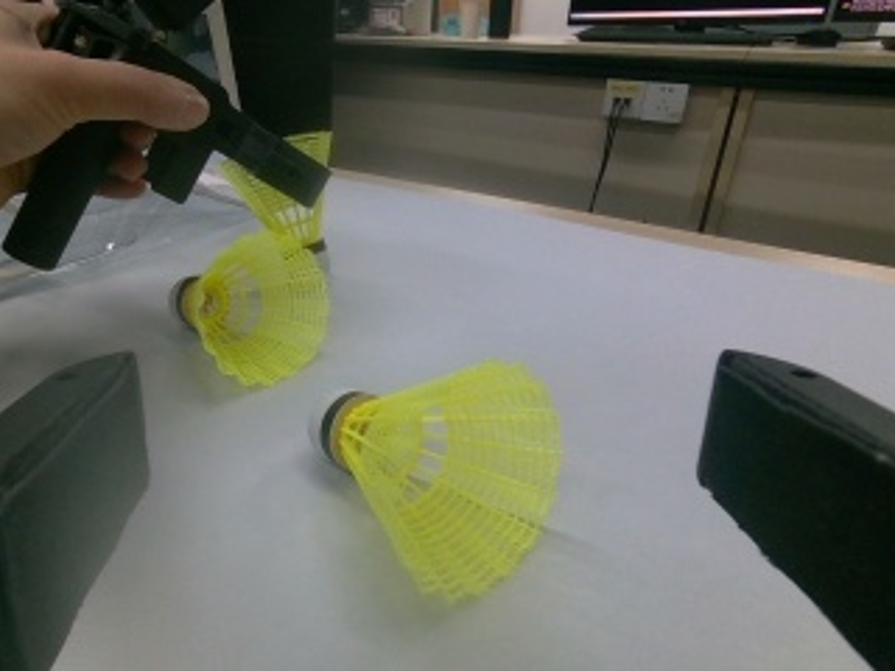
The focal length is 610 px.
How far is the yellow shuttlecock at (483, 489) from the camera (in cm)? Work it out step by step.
Real size ≈ 6.0 cm
Edge pixels: (413, 389), (527, 552)
Size in pixels = √((527 - 413)² + (552 - 389)²) = 199 px
Distance = focal length × real size / size in pixels = 610 × 6.0 / 199 = 18.4 cm
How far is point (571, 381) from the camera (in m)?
0.26
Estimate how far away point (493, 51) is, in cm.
154.5
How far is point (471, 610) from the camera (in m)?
0.16
